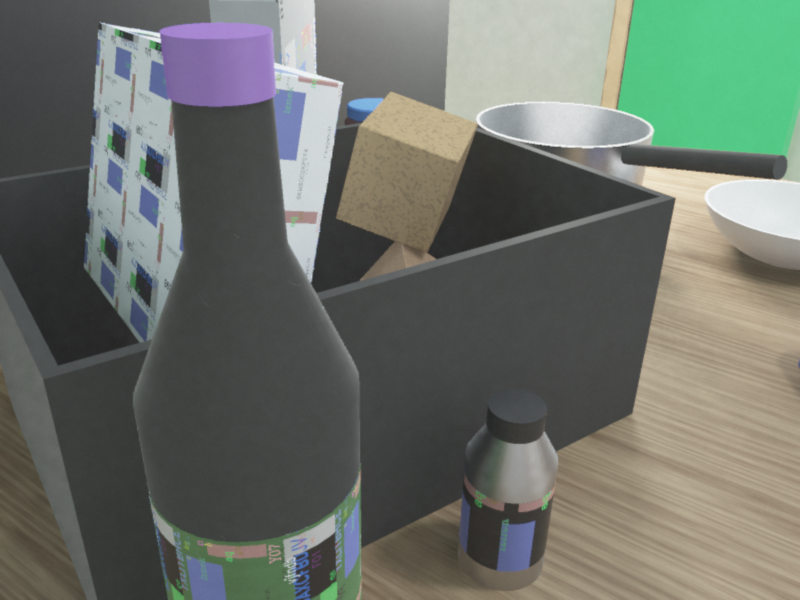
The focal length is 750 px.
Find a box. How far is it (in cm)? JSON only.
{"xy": [405, 170], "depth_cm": 50.3}
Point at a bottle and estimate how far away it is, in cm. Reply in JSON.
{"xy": [244, 356], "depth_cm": 22.1}
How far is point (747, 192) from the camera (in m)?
0.88
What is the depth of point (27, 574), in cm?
41.4
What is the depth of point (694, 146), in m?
3.12
